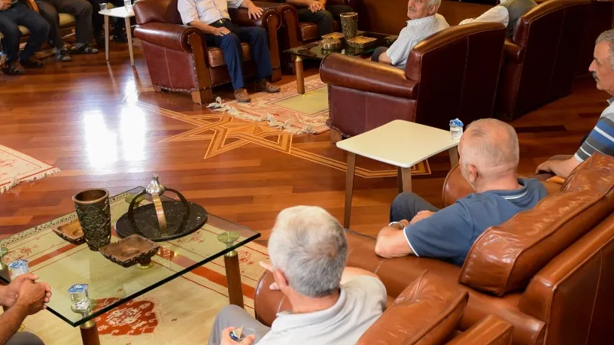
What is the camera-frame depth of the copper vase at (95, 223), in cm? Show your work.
Opposite edges: (84, 190), (98, 250)
True span across the line of sight ≈ 24.5 cm
Span in the image = √((98 - 84)² + (250 - 190)²) = 62 px
Focal length ≈ 830 px
Depth = focal length · true span / span in the image = 830 · 24.5 / 62 = 328.0 cm
